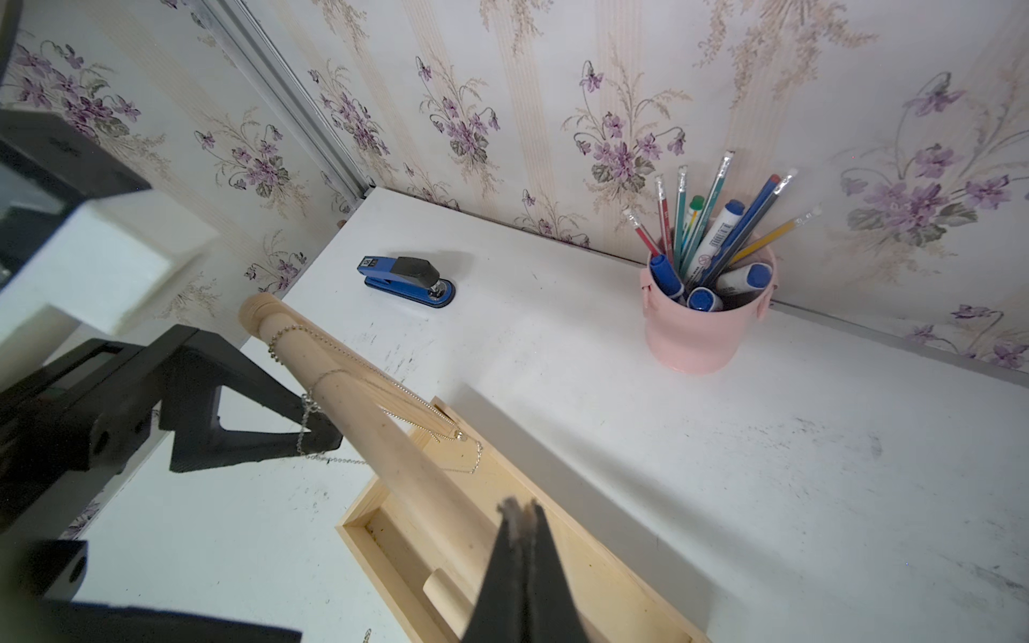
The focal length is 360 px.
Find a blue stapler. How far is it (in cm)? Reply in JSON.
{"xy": [405, 275], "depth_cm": 47.1}
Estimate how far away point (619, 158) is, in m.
0.377
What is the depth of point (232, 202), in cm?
56.8
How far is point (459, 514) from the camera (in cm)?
12.7
